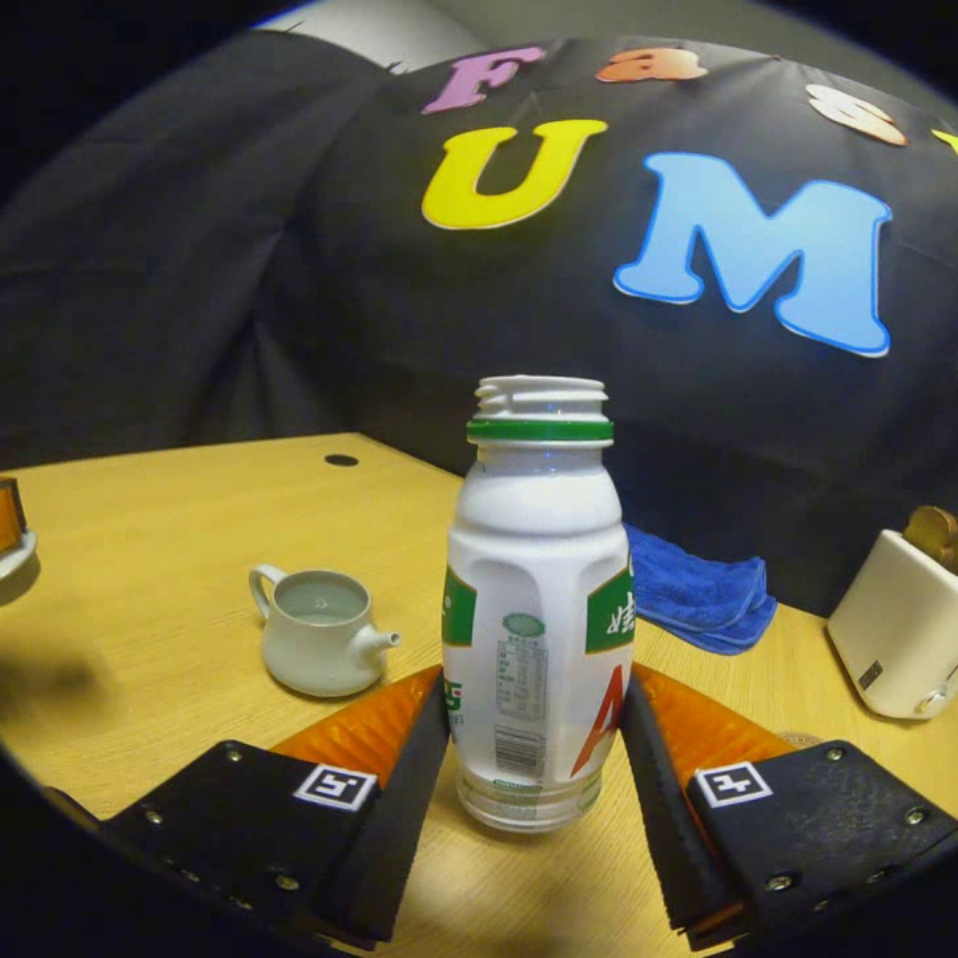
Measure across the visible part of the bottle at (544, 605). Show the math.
Actual span ≈ 4.8 cm
Opposite edges: (443, 605), (634, 605)
Span in the image = 634 - 443 = 191 px
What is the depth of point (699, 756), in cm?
7.7
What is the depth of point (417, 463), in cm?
71.3
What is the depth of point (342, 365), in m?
0.72
